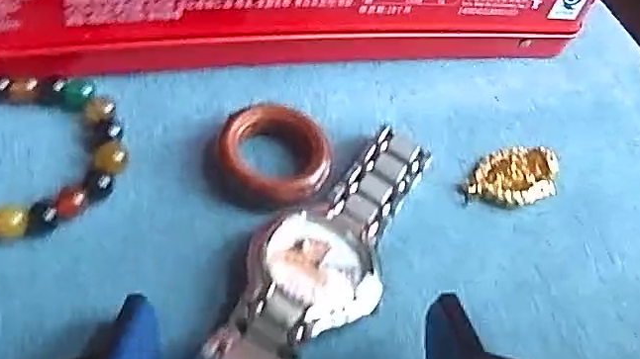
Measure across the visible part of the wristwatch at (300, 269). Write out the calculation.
Real span: about 2.8 cm
Endpoints: (261, 229), (352, 322)
Span in the image = sqrt((352 - 261)^2 + (322 - 229)^2) = 130 px
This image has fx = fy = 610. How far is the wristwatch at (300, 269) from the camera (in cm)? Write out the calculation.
Distance = focal length * real span / span in the image = 610 * 2.8 / 130 = 13.1 cm
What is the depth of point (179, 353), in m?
0.121
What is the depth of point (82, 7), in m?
0.142
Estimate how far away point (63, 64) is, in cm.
15.4
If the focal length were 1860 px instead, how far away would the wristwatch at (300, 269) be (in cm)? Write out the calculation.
Distance = focal length * real span / span in the image = 1860 * 2.8 / 130 = 40.1 cm
